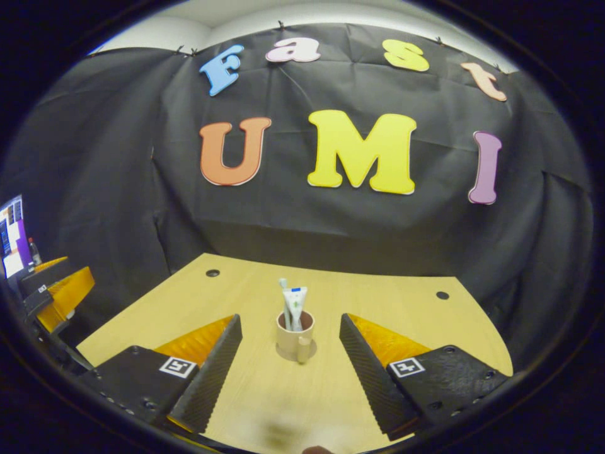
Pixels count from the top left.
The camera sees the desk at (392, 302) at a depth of 55.3 cm.
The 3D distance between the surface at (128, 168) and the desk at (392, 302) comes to 111.4 cm.
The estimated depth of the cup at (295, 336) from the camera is 32.8 cm.
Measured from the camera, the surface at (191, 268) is 70.1 cm away.
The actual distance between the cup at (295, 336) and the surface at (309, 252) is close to 44.5 cm.
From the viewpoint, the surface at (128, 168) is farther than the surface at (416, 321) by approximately 9.0 cm.
